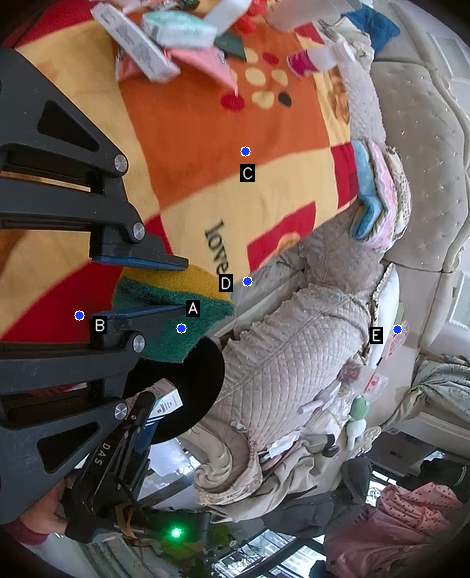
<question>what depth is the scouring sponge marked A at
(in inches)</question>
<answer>Roughly 5.1 in.</answer>
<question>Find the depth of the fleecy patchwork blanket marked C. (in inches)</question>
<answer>Roughly 8.3 in.</answer>
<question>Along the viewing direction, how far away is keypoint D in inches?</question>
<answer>Roughly 38.6 in.</answer>
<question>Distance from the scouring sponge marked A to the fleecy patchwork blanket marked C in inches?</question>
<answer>Roughly 7.7 in.</answer>
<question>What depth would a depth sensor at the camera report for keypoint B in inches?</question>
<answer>Roughly 6.0 in.</answer>
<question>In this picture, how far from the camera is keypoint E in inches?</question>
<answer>Roughly 48.8 in.</answer>
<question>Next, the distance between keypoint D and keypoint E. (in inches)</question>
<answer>Roughly 45.9 in.</answer>
